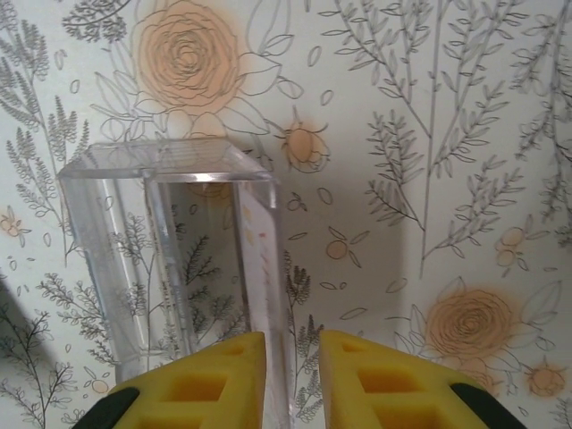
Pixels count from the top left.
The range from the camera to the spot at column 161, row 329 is 17.2cm.
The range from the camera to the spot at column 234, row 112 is 13.7cm.
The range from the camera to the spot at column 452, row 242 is 15.4cm.
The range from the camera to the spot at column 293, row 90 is 13.4cm.
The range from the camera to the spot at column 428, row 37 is 12.7cm.
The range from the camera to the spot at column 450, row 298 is 16.3cm.
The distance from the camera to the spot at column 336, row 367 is 7.1cm.
